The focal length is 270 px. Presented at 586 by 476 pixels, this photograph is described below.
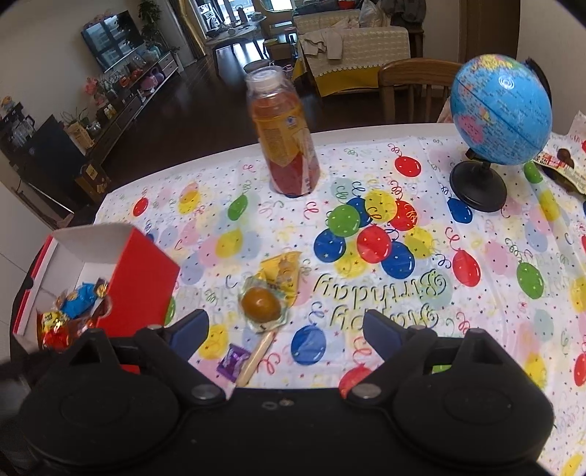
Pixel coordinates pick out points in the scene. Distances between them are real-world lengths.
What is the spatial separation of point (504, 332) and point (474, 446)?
0.29m

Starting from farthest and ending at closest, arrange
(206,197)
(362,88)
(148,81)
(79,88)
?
(148,81), (79,88), (362,88), (206,197)

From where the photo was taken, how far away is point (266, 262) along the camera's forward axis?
30.2 cm

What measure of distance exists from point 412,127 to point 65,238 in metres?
0.67

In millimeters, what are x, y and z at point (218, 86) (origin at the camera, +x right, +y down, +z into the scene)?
(-769, -1810, 2596)

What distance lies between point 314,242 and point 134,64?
13.190ft

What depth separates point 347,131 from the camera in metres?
0.46

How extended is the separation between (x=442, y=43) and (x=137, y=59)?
373.5 cm

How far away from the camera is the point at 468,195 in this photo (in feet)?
1.05

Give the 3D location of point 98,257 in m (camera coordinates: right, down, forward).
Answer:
(-0.352, 0.017, 0.422)

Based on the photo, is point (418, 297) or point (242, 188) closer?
point (418, 297)

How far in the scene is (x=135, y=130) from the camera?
8.482ft

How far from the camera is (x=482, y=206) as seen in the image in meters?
0.31

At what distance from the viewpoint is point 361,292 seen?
0.30 meters

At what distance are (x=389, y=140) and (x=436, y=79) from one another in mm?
383

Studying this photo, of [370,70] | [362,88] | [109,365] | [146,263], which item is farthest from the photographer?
[362,88]

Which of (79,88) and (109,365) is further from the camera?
(79,88)

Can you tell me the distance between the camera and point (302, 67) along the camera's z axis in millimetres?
1603

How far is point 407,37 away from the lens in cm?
120.7

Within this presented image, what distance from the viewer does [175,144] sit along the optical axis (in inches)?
82.08

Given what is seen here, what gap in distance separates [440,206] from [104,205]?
0.69 metres

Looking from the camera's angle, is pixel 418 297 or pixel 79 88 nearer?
pixel 418 297

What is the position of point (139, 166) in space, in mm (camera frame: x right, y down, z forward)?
(-1290, -722, 2061)
